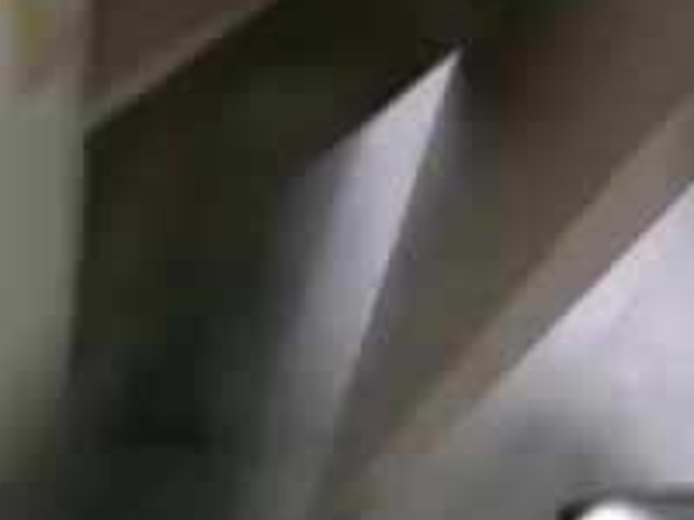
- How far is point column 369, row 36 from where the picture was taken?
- ~85.5 centimeters
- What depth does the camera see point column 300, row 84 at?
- ~82.1 centimeters
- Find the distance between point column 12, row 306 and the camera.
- ~52.6 centimeters
